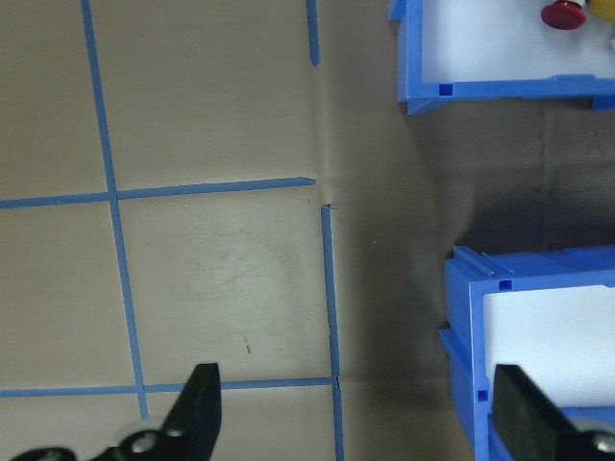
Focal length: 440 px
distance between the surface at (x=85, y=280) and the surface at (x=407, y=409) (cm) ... 42
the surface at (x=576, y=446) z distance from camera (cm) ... 10
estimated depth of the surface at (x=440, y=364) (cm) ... 52
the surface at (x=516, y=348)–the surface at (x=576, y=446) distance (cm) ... 42
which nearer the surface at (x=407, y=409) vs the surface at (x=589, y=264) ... surface at (x=589, y=264)
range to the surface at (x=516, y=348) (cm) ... 48
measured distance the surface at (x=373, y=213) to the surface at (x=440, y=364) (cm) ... 20
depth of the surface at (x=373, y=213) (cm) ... 50
